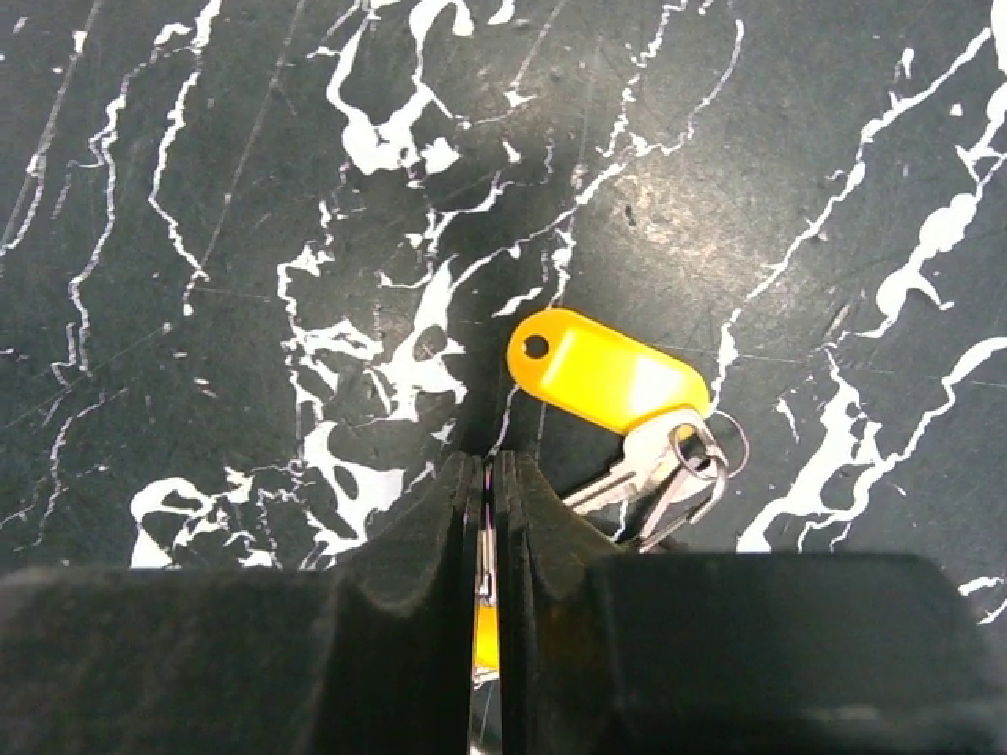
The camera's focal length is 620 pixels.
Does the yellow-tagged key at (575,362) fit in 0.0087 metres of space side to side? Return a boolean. False
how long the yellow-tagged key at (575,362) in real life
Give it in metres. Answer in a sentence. My estimate is 0.041 metres.
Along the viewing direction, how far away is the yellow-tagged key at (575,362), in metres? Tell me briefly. 0.142 metres from the camera.
